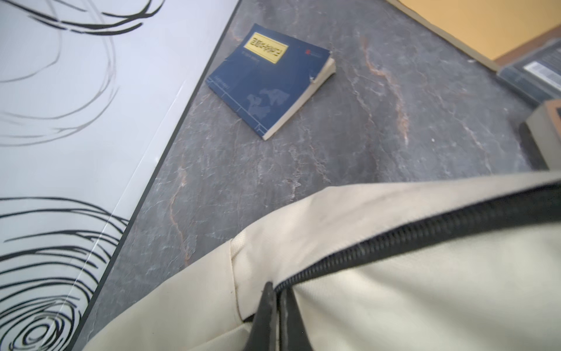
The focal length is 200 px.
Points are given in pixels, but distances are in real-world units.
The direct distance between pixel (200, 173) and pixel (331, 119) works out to 19 centimeters.
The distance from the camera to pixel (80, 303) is 27 centimeters.
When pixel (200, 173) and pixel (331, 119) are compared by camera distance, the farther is pixel (200, 173).
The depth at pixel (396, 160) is 19 centimeters.
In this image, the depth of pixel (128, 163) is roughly 31 centimeters.
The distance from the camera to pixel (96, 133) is 27 centimeters.
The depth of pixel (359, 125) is 22 centimeters.
